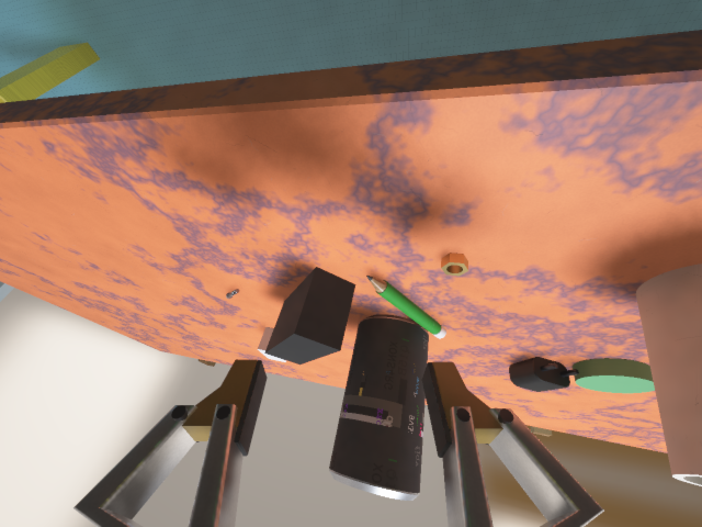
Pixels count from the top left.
So how far away from us is the nut at 454,259 in this picture? Answer: roughly 0.152 meters
What's the depth of the pen at 407,306 in this frame? Answer: roughly 0.202 meters
Estimate depth: the block at 313,318. Answer: roughly 0.182 meters
Determine whether the point at 352,306 or the can at 383,410 is closer to the camera. Answer: the can at 383,410
